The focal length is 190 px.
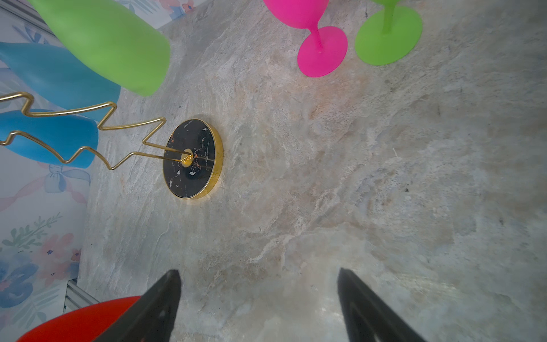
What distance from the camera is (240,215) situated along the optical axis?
33.5cm

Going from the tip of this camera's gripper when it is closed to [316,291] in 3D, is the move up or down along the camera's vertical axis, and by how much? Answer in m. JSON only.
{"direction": "down", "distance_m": 0.105}

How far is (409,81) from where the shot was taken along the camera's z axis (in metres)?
0.24

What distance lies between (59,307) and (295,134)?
890 millimetres

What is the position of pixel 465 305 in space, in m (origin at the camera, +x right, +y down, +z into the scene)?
(0.210, 0.128, 0.194)

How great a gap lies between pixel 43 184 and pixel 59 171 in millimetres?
52

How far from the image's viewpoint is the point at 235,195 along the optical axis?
34.6 centimetres

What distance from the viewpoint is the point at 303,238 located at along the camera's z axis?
0.914ft

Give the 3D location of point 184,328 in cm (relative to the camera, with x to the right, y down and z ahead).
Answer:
(-14.1, 28.3, 36.7)

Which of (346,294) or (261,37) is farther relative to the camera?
(261,37)

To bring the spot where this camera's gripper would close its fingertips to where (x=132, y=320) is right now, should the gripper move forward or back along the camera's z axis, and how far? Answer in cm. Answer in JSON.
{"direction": "back", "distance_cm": 3.0}

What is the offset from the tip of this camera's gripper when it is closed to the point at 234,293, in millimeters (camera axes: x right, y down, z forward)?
(-41, 144, 230)

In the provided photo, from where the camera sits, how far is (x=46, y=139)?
0.899 feet

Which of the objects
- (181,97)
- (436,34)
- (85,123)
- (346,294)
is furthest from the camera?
(181,97)

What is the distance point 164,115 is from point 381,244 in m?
0.50

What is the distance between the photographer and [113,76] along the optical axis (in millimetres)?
224

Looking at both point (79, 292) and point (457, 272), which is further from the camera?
point (79, 292)

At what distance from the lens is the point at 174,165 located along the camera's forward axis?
405mm

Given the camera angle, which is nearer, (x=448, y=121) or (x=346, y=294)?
(x=346, y=294)

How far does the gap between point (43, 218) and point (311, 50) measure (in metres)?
0.84

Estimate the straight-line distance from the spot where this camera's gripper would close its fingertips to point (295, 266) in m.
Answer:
0.21

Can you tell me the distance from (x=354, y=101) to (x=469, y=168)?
0.14 m

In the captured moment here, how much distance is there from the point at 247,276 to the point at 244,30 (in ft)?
1.40

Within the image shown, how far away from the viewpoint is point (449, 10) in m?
0.23

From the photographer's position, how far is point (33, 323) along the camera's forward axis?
0.56m

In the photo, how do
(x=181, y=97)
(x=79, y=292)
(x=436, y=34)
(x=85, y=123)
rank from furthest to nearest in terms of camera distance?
(x=79, y=292)
(x=181, y=97)
(x=85, y=123)
(x=436, y=34)

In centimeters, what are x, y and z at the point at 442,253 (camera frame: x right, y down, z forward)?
(19.8, 8.3, 20.6)
